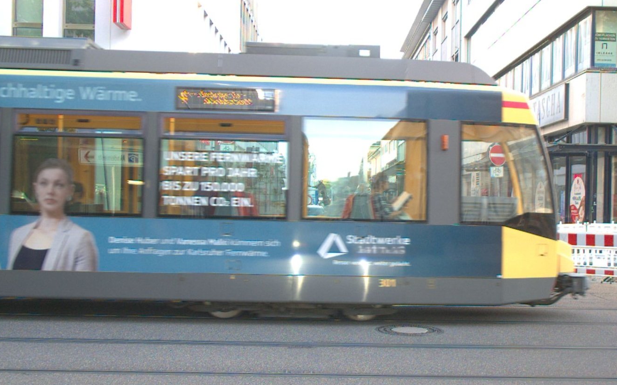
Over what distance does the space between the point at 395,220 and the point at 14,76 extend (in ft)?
16.6

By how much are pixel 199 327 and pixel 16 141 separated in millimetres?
3188

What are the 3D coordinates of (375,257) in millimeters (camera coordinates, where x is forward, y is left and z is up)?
(9397, -831, -781)

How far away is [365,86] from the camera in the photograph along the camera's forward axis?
31.3 ft

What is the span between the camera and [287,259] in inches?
371

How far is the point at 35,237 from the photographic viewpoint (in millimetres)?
9490

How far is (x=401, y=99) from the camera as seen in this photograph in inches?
373

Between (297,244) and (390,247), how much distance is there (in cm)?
117

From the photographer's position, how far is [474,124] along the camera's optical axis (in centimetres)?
954

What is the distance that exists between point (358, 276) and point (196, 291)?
6.63 ft

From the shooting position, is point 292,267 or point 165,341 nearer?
point 165,341

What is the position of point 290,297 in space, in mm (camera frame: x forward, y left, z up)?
(9393, 213, -1247)

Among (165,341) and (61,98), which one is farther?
(61,98)

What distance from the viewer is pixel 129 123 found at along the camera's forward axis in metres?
11.8

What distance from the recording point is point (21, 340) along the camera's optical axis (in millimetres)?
8373

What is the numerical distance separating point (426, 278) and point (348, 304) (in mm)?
1070

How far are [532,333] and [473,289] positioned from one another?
0.91m

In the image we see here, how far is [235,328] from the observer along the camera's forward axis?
29.8ft

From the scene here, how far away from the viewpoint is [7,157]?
9.62 metres

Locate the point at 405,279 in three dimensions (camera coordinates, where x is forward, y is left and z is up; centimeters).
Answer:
(939, -122, -105)
